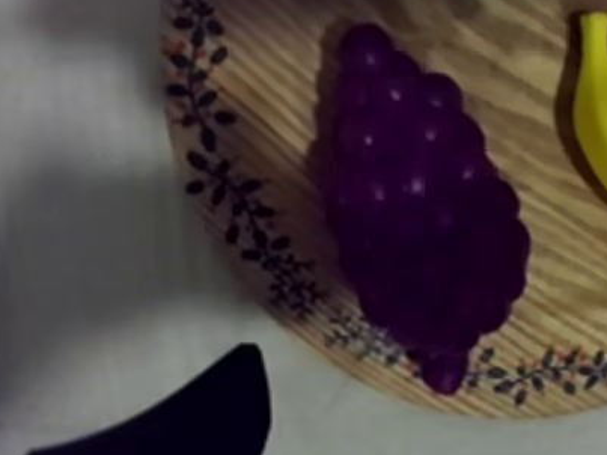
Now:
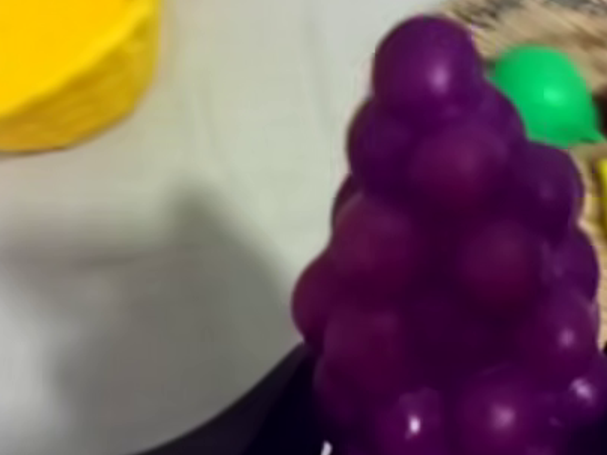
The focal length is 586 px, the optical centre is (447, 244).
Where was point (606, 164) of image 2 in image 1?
[596, 22]
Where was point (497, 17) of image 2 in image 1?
out of view
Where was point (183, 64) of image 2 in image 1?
out of view
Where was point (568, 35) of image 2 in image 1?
out of view
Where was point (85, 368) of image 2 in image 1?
out of view
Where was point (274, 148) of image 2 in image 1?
out of view
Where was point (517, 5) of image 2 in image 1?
out of view
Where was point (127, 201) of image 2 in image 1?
out of view
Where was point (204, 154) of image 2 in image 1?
out of view
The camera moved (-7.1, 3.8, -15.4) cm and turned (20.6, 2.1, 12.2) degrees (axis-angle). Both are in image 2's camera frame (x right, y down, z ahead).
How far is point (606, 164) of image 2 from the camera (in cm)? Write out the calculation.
In image 1: (596, 22)
Lens distortion: too large to triangulate
Depth by eye ≈ 39.1 cm
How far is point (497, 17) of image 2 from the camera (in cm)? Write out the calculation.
In image 1: out of view, so can't triangulate
Depth by eye ≈ 39.0 cm
